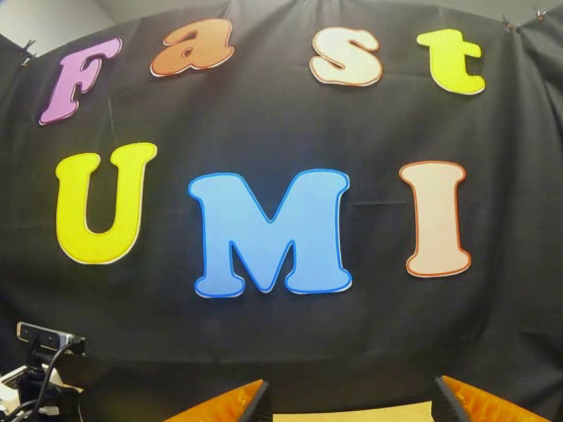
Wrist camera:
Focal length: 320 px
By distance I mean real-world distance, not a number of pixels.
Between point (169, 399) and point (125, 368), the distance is 14.4 cm.
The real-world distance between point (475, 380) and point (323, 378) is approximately 40.1 cm.
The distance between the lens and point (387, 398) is 60.9 cm.
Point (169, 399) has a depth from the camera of 63.7 cm.
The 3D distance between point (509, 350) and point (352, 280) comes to 47.5 cm.
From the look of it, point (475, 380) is 58.1 cm from the camera.
